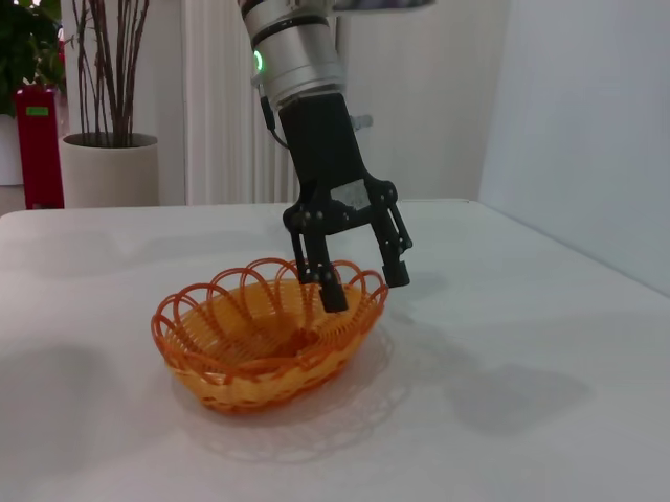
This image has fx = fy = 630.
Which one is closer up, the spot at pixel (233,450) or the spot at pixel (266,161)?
The spot at pixel (233,450)
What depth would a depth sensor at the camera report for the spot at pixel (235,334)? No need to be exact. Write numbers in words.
Forty-three centimetres
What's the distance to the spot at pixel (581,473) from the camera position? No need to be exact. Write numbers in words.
Thirty-three centimetres
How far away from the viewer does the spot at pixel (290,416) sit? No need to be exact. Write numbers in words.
Thirty-six centimetres
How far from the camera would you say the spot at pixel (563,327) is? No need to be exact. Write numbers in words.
Forty-nine centimetres
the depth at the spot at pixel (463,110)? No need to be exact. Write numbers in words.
One hundred twenty-six centimetres
